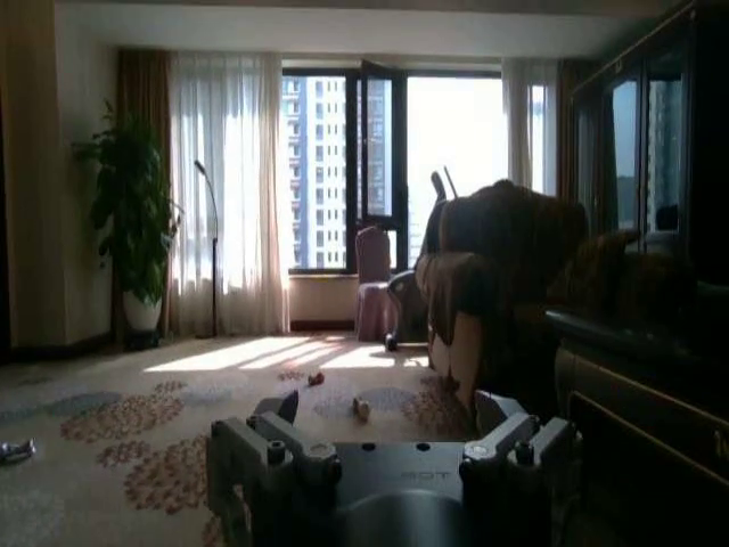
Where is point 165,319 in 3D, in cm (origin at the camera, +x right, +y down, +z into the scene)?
(-219.3, 28.9, 401.1)

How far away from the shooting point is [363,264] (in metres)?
4.179

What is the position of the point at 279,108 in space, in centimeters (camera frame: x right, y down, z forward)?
(-98.4, -145.5, 411.0)

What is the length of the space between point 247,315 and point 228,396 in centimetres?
190.8

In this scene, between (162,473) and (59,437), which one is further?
(59,437)

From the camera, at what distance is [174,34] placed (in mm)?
3616

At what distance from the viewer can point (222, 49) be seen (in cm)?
396.9

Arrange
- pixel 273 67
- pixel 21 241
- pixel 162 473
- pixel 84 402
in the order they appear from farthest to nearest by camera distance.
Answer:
pixel 273 67 → pixel 21 241 → pixel 84 402 → pixel 162 473

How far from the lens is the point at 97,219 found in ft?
10.608

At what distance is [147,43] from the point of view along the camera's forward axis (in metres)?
3.786

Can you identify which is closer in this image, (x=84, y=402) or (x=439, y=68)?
(x=84, y=402)

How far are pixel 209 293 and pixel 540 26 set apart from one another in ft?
12.781

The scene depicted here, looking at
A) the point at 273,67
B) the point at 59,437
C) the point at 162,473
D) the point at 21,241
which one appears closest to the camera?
the point at 162,473

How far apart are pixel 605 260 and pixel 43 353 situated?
418.8 centimetres

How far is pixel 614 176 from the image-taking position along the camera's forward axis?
3656 millimetres

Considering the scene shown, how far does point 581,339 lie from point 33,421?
8.637 feet

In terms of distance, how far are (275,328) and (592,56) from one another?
13.635ft

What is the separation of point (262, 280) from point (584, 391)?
11.431 ft

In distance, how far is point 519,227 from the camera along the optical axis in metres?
2.320

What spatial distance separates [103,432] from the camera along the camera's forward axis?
1837 mm

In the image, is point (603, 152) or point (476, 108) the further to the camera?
point (476, 108)

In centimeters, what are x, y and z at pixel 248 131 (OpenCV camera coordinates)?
(-131.5, -125.6, 407.8)

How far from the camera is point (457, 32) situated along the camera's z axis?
3550 mm
